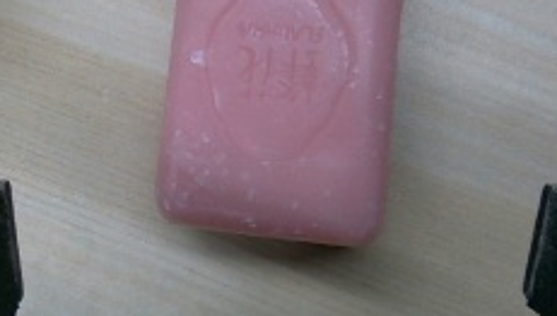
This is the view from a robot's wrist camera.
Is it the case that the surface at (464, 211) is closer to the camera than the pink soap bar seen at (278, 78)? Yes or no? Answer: No.
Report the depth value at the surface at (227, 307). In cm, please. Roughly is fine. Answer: About 14 cm from the camera.
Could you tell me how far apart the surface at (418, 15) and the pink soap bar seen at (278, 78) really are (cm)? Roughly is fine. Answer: approx 5 cm
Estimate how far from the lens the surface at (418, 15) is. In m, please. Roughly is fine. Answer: Maybe 0.15 m.
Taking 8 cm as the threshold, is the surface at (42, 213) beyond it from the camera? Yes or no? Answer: Yes.
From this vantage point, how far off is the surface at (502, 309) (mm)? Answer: It's roughly 141 mm from the lens.
